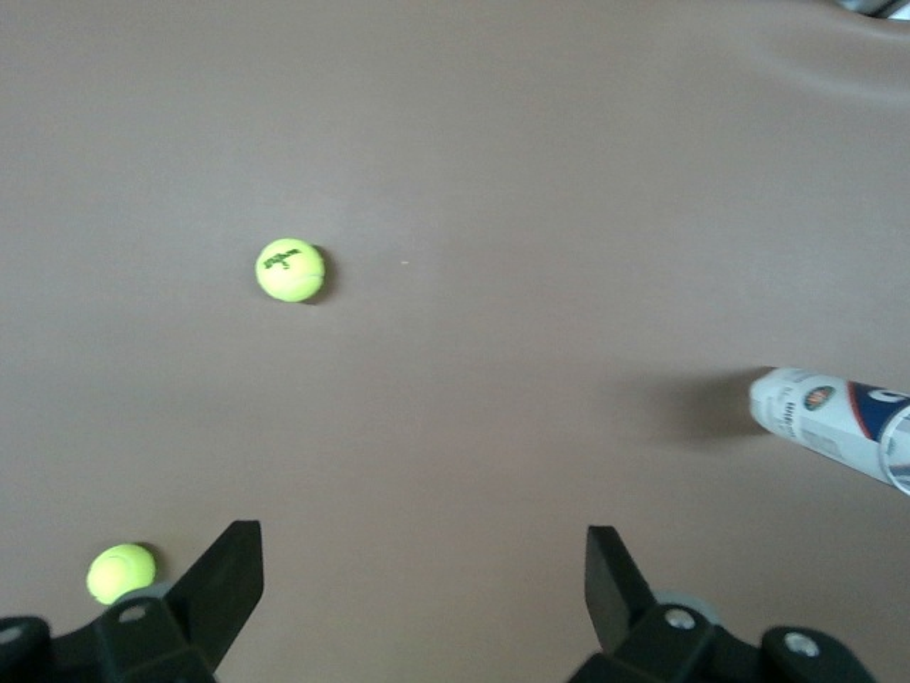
Counting pixel rows from the top of the image, which of the can at (x=855, y=423) or the printed tennis ball at (x=289, y=263) has the lower row index?
(a) the can
(b) the printed tennis ball
-> b
If the gripper ignored the item closer to the image's top edge, which of the can at (x=855, y=423) or the printed tennis ball at (x=289, y=263) would it pick?
(a) the printed tennis ball
(b) the can
-> b
Which of the printed tennis ball at (x=289, y=263) or the can at (x=855, y=423) does not have the other one to its right, from the camera's view?
(a) the can
(b) the printed tennis ball
-> a
To approach the printed tennis ball at (x=289, y=263) from the side away from the can at (x=855, y=423), do I come in from the left or right, in the camera view?
(a) right
(b) left
-> b
